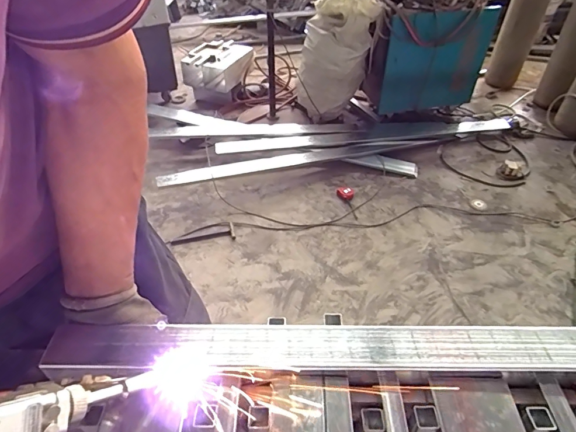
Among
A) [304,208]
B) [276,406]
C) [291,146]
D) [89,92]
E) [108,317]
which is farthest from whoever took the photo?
[291,146]

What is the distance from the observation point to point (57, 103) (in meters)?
0.328

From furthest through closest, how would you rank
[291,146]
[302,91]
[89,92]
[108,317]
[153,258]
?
[302,91] > [291,146] > [153,258] > [108,317] > [89,92]

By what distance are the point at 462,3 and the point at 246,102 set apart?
1.299 metres

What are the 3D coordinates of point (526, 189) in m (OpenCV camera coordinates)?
(1.175, -0.131, 1.889)

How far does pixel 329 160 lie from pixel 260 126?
45.6cm

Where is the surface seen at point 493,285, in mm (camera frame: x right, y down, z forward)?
(779, 263, 1456)

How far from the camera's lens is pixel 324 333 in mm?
414

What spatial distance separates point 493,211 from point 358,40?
1083 millimetres

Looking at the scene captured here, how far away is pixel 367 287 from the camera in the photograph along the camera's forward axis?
57.36 inches

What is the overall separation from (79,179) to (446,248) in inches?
59.53

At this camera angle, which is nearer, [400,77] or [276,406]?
[276,406]

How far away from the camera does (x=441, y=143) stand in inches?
84.28

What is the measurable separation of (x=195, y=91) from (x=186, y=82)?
0.604 feet

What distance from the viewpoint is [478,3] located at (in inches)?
77.14

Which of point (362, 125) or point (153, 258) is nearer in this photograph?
point (153, 258)

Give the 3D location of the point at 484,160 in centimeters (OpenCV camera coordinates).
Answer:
(104.7, -29.7, 204.4)

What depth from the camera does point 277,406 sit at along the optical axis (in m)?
0.375

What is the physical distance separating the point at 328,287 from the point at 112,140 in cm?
121.2

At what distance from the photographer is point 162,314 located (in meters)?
0.471

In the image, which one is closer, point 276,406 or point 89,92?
point 89,92

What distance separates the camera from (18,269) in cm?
39.0

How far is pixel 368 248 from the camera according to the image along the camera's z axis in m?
1.605
